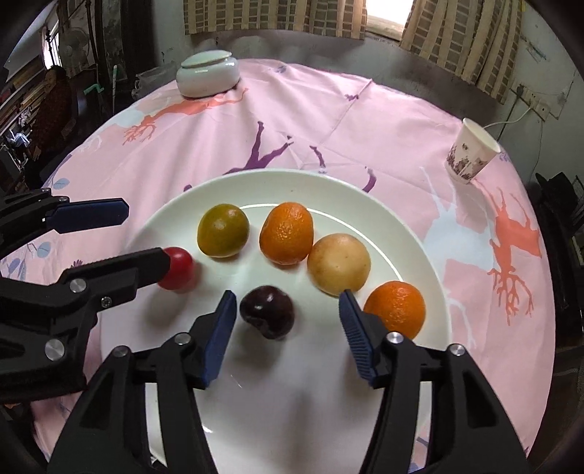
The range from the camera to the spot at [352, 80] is 41.0 centimetres.
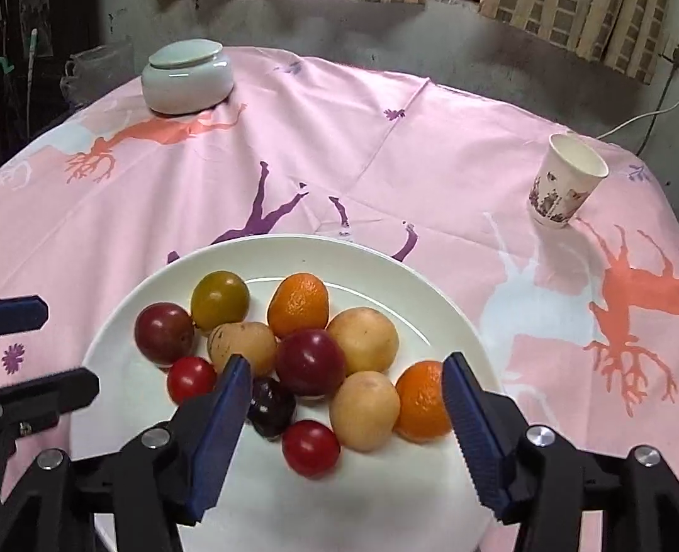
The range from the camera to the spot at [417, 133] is 45.5 centimetres.
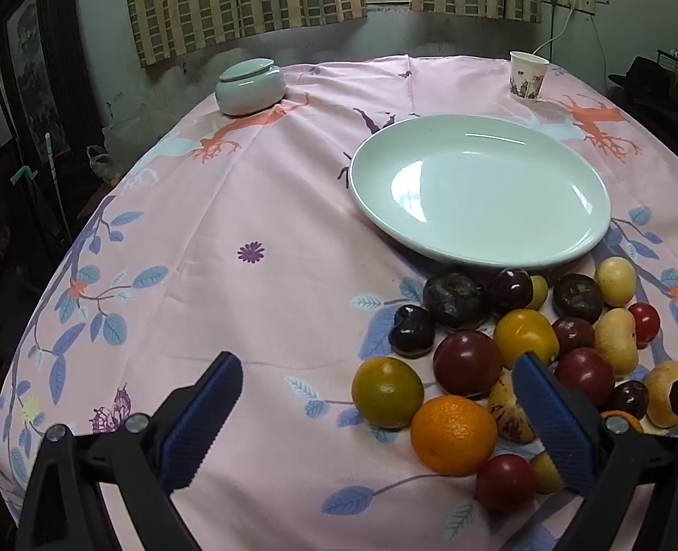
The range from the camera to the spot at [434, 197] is 29.9 centimetres.
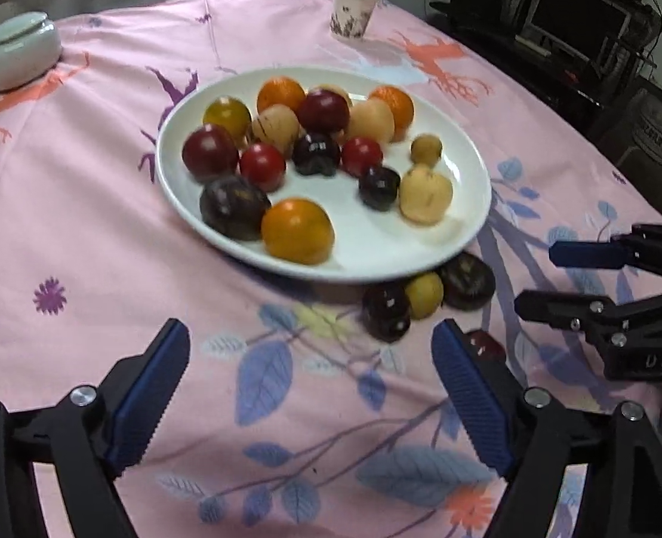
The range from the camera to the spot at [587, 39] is 96.9 centimetres.
